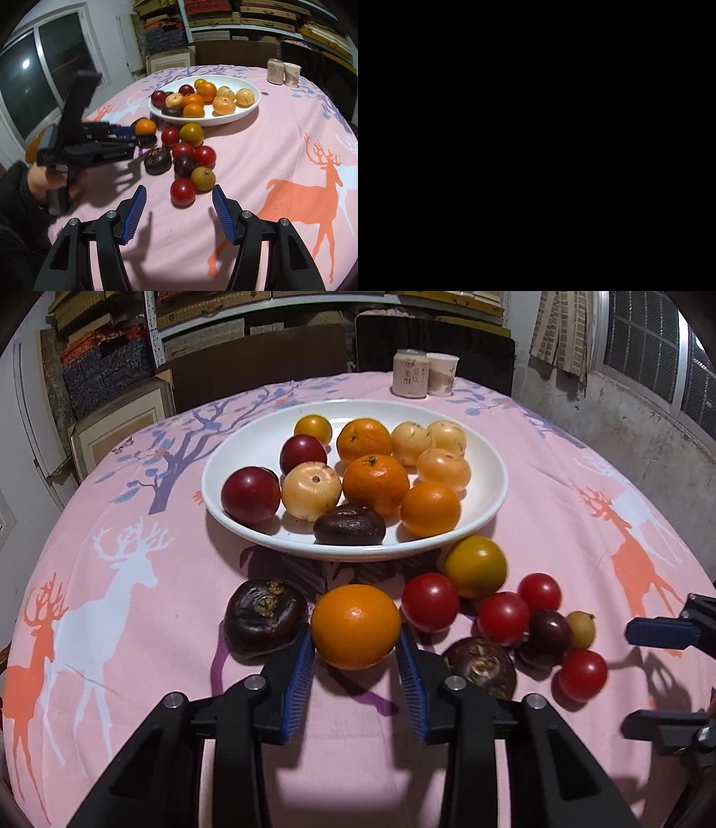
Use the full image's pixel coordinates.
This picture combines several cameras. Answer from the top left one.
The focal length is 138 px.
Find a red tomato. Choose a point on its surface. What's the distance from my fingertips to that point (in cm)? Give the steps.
Where the fingertips would meet: pixel (181, 190), depth ≈ 12.9 cm
Red tomato: pixel (182, 191), depth ≈ 14.0 cm
Ahead = object depth − fingertip depth = 14.0 − 12.9 = 1.1 cm
Right of the fingertips ≈ 0.2 cm
Down from the fingertips ≈ 0.5 cm
Straight-line distance = √(ahead² + right² + down²) = √(1.1² + 0.2² + 0.5²) = 1.2 cm
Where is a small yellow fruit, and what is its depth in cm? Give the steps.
Position in the image: (203, 179)
Edge pixels: (194, 184), (213, 172)
Size in pixels = √((213 − 194)² + (184 − 172)²) = 22 px
True size ≈ 2.5 cm
Distance from the camera = focal length × true size / size in pixels = 138 × 2.5 / 22 = 15.7 cm
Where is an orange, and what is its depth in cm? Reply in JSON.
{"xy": [146, 126], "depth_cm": 21.7}
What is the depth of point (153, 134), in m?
0.22
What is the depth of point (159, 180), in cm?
18.5
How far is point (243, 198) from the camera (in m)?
0.13
